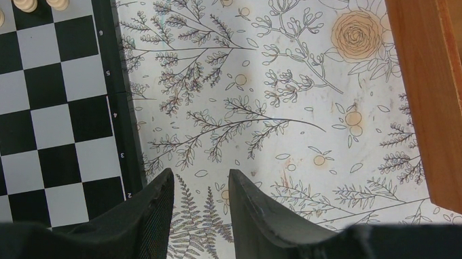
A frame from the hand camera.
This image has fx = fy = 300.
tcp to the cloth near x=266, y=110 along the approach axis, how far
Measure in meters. Close to 0.088 meters.
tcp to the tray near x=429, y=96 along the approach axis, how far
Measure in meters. Close to 0.073 meters.
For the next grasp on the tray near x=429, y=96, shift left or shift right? Right!
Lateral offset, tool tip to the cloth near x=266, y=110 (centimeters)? Should be 5.2 centimeters right.
